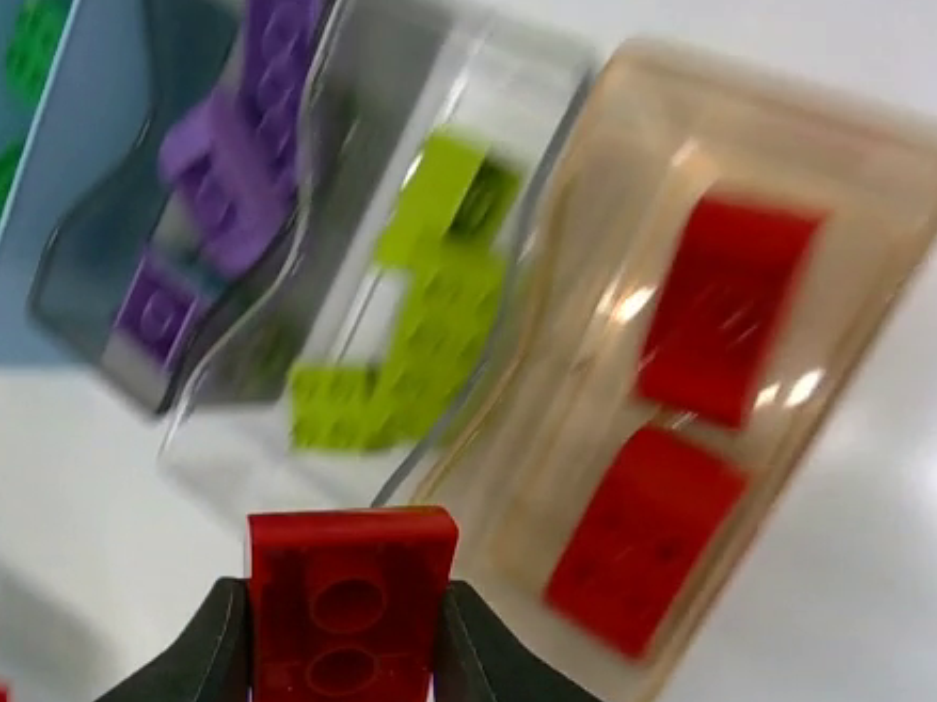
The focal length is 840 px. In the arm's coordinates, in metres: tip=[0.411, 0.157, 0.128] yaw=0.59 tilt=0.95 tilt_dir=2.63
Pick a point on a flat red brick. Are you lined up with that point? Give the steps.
Flat red brick: pixel (344, 647)
Going straight down, the gripper lands at: (347, 597)
Offset right in the image: about 0.006 m
Offset up in the image: about -0.006 m
Image right, in the arm's axes = (cos(yaw), sin(yaw)) = (cos(0.59), sin(0.59)) = (0.831, 0.556)
Image up, in the arm's axes = (-sin(yaw), cos(yaw)) = (-0.556, 0.831)
Move = offset right * image right + offset up * image up = 0.006 * (0.831, 0.556) + (-0.006) * (-0.556, 0.831) = (0.008, -0.002) m
Goal = tip + move = (0.411, 0.157) + (0.008, -0.002) = (0.419, 0.155) m
Length of the move = sqrt(0.008^2 + (-0.002)^2) = 0.008 m
Lined up (within 0.02 m)? 0.008 < 0.02, so yes
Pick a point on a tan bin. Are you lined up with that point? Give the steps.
Tan bin: pixel (871, 156)
Going straight down, the gripper lands at: (347, 597)
Offset right in the image: about 0.077 m
Offset up in the image: about 0.102 m
Image right, in the arm's axes = (cos(yaw), sin(yaw)) = (cos(0.59), sin(0.59)) = (0.831, 0.556)
Image up, in the arm's axes = (-sin(yaw), cos(yaw)) = (-0.556, 0.831)
Move = offset right * image right + offset up * image up = 0.077 * (0.831, 0.556) + 0.102 * (-0.556, 0.831) = (0.007, 0.128) m
Goal = tip + move = (0.411, 0.157) + (0.007, 0.128) = (0.418, 0.285) m
Length of the move = sqrt(0.007^2 + 0.128^2) = 0.128 m
Lined up (within 0.02 m)? 0.128 >= 0.02, so no
